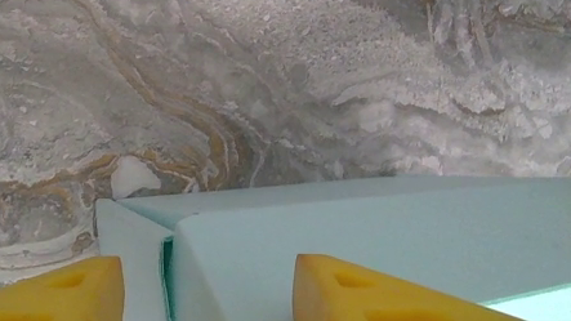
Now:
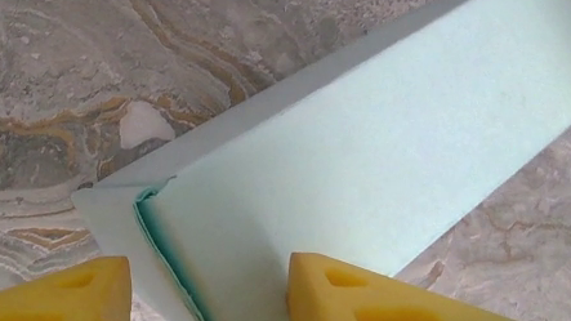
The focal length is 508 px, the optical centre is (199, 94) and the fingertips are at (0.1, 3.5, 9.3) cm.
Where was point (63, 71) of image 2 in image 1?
[59, 135]
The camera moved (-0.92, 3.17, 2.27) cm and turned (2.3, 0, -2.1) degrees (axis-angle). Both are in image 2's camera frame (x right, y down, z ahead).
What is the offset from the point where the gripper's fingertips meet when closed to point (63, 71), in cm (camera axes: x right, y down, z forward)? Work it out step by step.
In image 1: (59, 135)
Lens distortion: small
Corrected for the turn = (59, 135) rotated by (-2.3, 0, 2.1) degrees = (57, 150)
Shift in y = 150 - 71 = 79 px
Pixels from centre = 150 - 94 = 56 px
Depth = (focal length · move down - pixels from centre · move ahead) / shift = (508 · 3.17 - 56 · 2.27) / 79 = (1610.36 - 127.12) / 79 = 1483.24 / 79 = 18.8 cm
Right of the camera = (x - centre x) · depth / focal length = (63 - 199) · 18.8 / 508 = -5.0 cm
Down from the camera = (y - centre y) · depth / focal length = (71 - 94) · 18.8 / 508 = -0.9 cm
Offset = (right, down, depth) - fingertips = (-5.0, -0.9, 18.8) - (0.1, 3.5, 9.3) = (-5.1, -4.4, 9.5) cm
If I closed now, would that point be between the fingertips? no
